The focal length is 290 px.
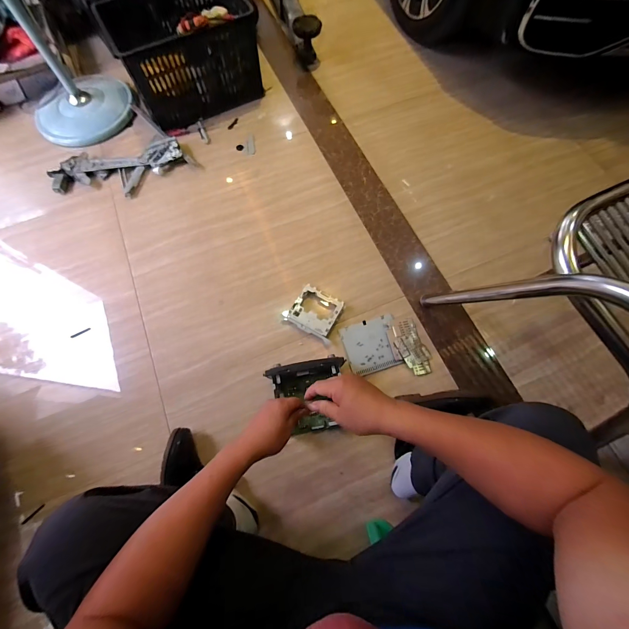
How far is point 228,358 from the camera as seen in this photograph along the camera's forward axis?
899mm

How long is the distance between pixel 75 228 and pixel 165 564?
1194mm

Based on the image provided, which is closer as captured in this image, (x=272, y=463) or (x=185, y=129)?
(x=272, y=463)

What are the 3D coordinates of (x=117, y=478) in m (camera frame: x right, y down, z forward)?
(-0.535, 0.446, 0.802)

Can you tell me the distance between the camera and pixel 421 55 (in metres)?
1.41

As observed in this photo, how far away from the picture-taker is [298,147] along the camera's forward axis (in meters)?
1.20

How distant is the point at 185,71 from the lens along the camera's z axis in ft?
3.65

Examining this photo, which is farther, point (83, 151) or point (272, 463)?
point (83, 151)

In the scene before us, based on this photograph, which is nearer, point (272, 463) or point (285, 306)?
point (272, 463)

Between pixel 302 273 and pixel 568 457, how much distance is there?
0.80m

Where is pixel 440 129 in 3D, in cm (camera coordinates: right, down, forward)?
(52.9, -77.6, 123.6)

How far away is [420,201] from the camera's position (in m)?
1.08

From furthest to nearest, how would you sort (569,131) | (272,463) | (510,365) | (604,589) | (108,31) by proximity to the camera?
(569,131), (108,31), (510,365), (272,463), (604,589)

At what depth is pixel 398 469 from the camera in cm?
76.4

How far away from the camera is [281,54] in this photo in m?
1.47

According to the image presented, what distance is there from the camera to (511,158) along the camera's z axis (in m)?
1.25

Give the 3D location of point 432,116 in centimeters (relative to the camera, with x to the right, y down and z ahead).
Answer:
(51.0, -85.4, 127.2)

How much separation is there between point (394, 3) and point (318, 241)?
137.5cm

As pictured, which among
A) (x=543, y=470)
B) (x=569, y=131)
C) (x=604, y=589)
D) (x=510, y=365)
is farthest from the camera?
(x=569, y=131)

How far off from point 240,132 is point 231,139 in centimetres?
5.3

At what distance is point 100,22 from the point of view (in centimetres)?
109.6

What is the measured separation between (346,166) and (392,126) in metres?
0.33

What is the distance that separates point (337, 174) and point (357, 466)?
1.03m
